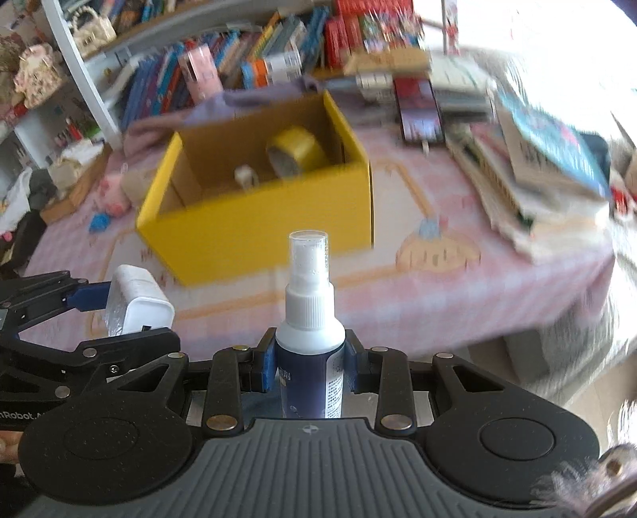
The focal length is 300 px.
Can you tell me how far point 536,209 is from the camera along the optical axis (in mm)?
282

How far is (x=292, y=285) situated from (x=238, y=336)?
224 mm

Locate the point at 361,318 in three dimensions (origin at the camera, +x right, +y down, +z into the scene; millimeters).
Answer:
(55, 55, 304)

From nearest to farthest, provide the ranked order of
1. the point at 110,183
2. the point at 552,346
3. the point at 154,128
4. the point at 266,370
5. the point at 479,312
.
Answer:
1. the point at 266,370
2. the point at 479,312
3. the point at 110,183
4. the point at 552,346
5. the point at 154,128

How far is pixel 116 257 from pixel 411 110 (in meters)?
0.570

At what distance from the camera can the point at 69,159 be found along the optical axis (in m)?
0.518

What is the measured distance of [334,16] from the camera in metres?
0.570

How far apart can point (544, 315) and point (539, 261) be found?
16.0 centimetres

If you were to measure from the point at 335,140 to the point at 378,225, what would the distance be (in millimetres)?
134

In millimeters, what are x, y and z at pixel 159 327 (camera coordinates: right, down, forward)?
(-73, 30, 130)

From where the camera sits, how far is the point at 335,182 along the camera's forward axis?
0.265m

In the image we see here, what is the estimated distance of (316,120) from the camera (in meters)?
0.415

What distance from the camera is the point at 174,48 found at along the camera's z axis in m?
0.570

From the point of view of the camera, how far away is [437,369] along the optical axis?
78 millimetres

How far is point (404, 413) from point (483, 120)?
641 millimetres

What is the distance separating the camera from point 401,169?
429 mm

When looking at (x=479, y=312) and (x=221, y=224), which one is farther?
(x=479, y=312)

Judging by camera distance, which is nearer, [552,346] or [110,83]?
[552,346]

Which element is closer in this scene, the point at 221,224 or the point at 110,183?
the point at 221,224

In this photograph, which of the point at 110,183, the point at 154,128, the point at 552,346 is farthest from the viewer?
the point at 154,128

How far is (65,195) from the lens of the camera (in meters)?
0.555

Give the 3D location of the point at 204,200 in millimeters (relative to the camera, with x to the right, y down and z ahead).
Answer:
(-173, -109, 467)

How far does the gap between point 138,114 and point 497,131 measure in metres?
0.900
